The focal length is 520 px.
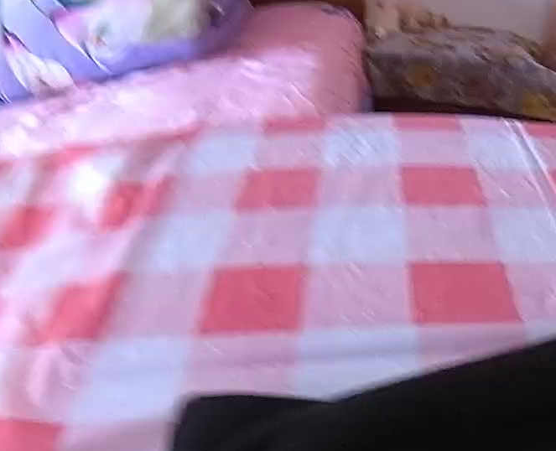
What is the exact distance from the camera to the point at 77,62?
1010mm

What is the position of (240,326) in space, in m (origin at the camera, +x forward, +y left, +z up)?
(0.261, 0.020, -0.050)

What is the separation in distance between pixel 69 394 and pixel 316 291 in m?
0.142

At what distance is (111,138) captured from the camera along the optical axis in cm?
77.2

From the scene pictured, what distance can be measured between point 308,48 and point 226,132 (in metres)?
0.670

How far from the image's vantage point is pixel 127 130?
78.5 centimetres

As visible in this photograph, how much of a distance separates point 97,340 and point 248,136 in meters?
0.226

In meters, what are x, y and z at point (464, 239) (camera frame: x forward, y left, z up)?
(0.295, -0.109, -0.006)

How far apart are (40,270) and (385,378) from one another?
0.252 metres

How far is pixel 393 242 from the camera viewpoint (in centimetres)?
30.0

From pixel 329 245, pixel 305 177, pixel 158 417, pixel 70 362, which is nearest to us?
pixel 158 417

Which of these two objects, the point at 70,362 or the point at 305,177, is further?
the point at 305,177

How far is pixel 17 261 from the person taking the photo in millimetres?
359

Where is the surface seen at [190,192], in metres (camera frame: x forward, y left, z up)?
(0.378, 0.064, 0.026)

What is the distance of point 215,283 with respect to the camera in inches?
11.47

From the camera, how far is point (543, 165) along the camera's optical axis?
0.359 meters

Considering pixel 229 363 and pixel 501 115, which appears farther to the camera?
pixel 501 115

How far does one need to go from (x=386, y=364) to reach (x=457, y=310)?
0.051m

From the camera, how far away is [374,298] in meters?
0.265

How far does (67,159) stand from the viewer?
475 mm

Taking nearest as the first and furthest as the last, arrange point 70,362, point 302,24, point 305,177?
1. point 70,362
2. point 305,177
3. point 302,24

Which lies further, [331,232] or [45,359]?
[331,232]

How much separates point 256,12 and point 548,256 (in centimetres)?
125.4
